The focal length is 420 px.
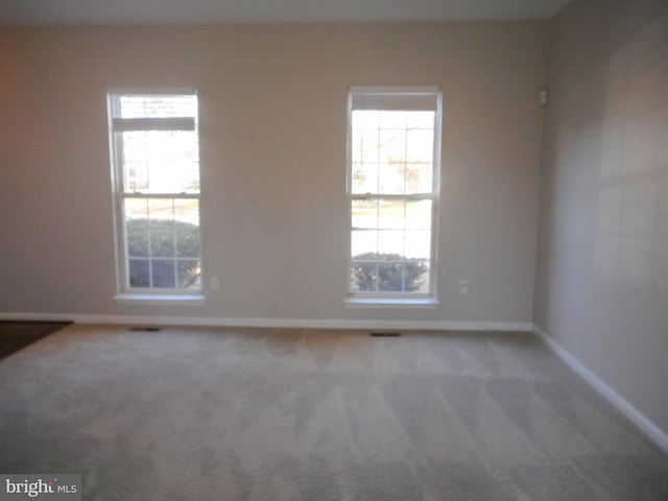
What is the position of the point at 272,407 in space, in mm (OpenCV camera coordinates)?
(-365, 938, 2514)

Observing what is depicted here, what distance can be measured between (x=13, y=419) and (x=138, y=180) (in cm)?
231

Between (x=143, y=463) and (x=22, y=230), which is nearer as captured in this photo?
(x=143, y=463)

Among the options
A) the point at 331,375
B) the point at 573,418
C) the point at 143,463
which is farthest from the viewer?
the point at 331,375

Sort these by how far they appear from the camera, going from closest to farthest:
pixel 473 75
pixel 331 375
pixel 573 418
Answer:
pixel 573 418
pixel 331 375
pixel 473 75

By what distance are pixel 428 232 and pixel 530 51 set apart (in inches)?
69.1

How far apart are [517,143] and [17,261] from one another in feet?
15.8

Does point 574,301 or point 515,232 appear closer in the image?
point 574,301

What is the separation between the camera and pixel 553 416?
2.41 metres

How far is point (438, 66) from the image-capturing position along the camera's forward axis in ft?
12.0

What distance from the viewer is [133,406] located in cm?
254

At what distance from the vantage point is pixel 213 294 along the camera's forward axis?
4.01m

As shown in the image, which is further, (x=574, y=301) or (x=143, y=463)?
(x=574, y=301)

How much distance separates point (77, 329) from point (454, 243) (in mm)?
3581

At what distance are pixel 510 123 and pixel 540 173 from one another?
510 mm

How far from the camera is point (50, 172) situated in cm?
395

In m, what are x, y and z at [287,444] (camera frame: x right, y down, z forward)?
(-0.24, 0.99, 2.15)

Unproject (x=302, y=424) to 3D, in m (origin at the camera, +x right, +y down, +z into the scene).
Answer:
(-0.18, 0.96, 2.33)

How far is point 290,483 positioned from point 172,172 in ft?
10.0

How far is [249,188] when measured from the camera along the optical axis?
12.7 feet

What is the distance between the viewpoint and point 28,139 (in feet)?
12.9

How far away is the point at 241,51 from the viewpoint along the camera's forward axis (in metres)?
3.72

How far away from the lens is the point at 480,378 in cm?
293
